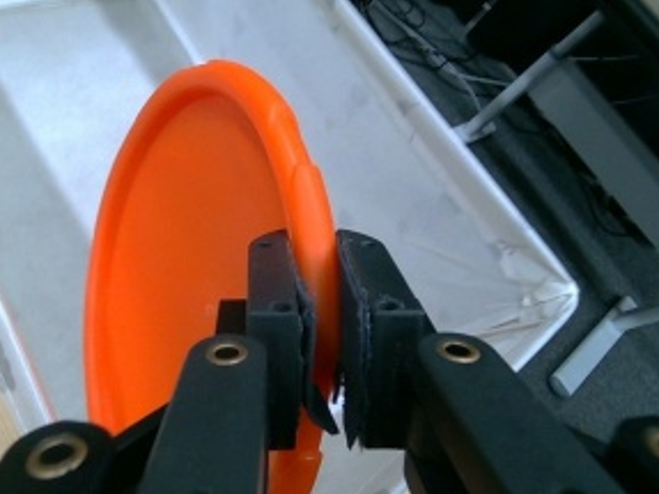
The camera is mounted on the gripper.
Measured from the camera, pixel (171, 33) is 49.0 cm away.
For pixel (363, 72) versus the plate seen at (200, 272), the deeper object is pixel (363, 72).
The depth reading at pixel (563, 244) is 176.0 cm.
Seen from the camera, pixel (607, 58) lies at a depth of 151.1 cm.
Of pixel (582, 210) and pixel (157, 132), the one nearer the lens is pixel (157, 132).
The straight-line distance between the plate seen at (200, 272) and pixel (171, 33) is 39.7 cm.
